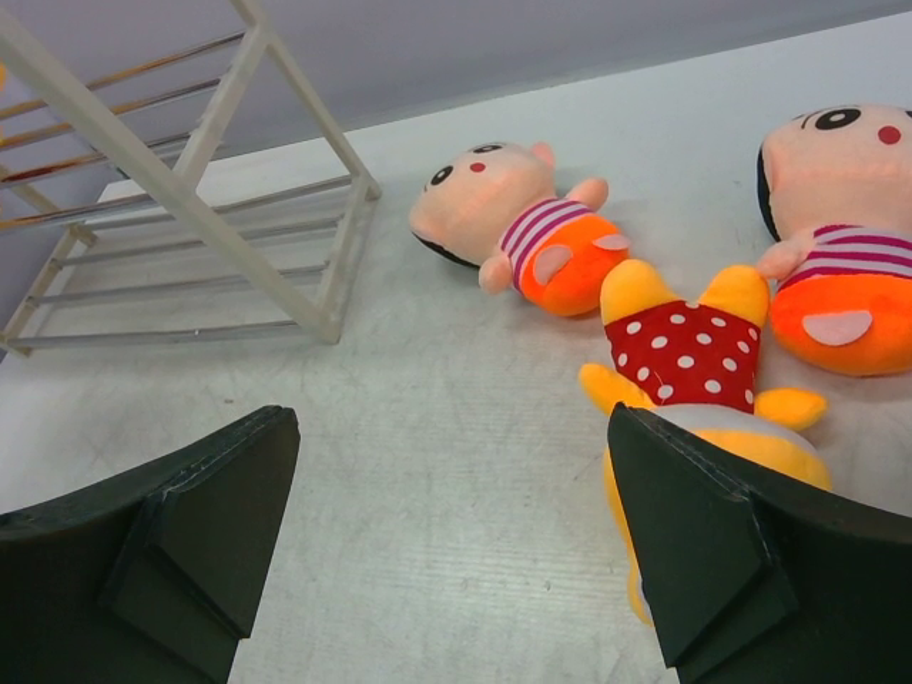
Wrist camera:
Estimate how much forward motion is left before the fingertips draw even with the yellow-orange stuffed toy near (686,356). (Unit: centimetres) 11.1cm
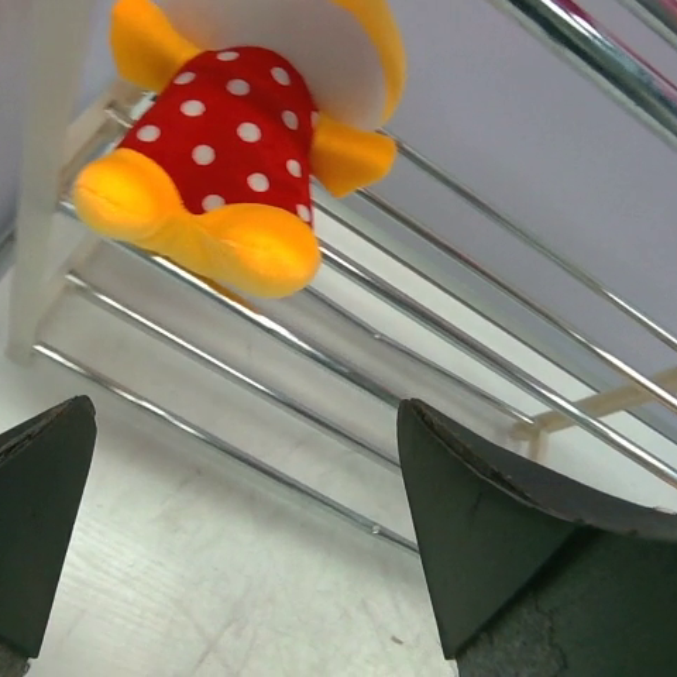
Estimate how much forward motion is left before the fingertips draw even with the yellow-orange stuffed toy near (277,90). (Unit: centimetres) 13.9cm
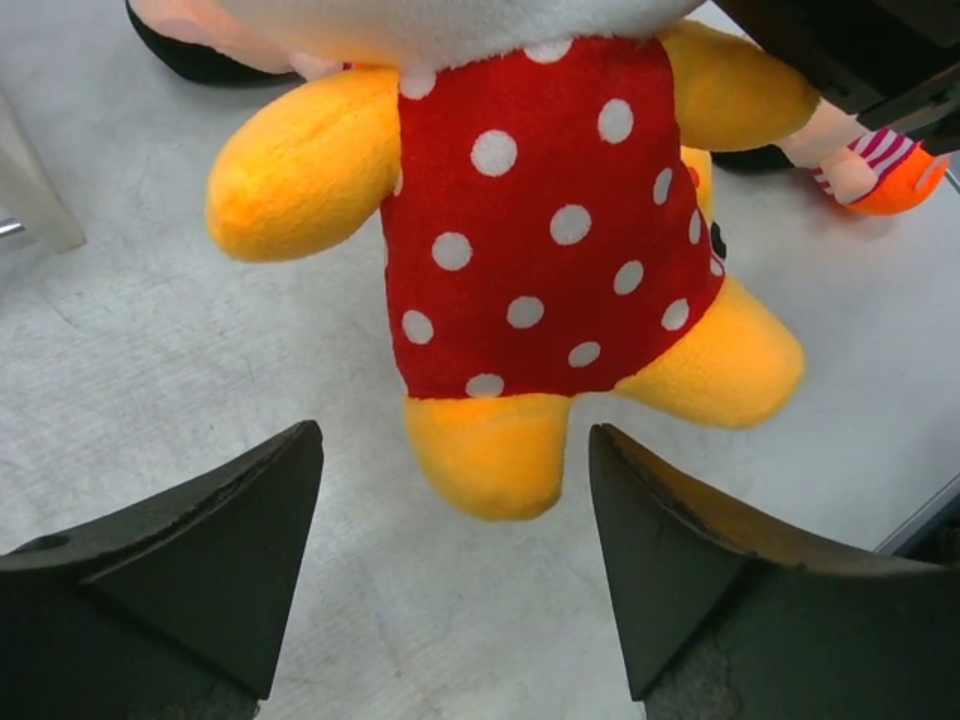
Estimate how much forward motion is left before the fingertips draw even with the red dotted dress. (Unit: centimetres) 0.7cm
